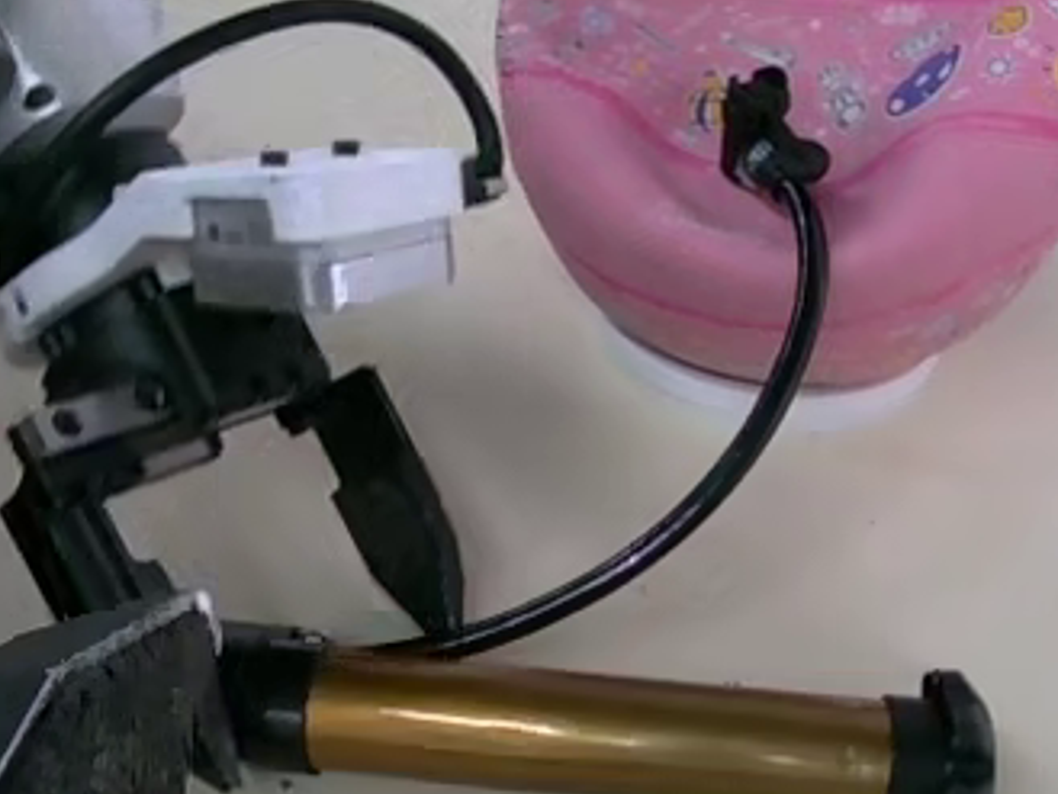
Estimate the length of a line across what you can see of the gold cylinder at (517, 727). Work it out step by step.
Real span: about 12.7 cm
Edges: (310, 706), (889, 766)
Span in pixels = sqrt((889 - 310)^2 + (766 - 706)^2) = 582 px
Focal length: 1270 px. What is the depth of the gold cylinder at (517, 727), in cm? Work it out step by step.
Depth = focal length * real span / span in pixels = 1270 * 12.7 / 582 = 27.7 cm
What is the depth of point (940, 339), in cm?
35.2
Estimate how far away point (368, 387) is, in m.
0.306
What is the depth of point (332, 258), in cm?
23.9
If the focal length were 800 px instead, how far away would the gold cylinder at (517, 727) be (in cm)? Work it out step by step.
Depth = focal length * real span / span in pixels = 800 * 12.7 / 582 = 17.5 cm
